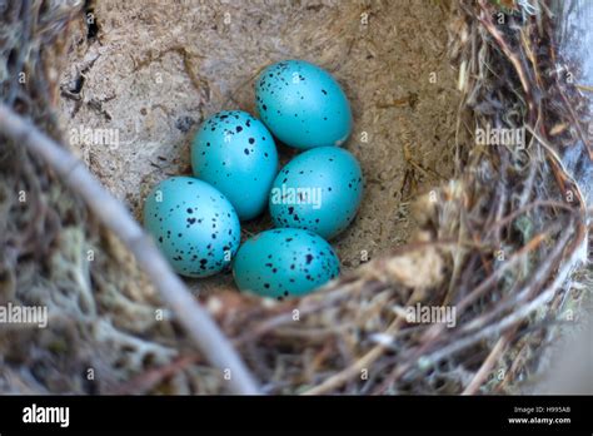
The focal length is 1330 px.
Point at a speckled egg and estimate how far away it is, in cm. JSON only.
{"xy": [237, 159], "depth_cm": 30.3}
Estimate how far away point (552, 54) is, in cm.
28.8
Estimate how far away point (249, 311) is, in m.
0.255
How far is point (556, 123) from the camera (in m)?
0.283
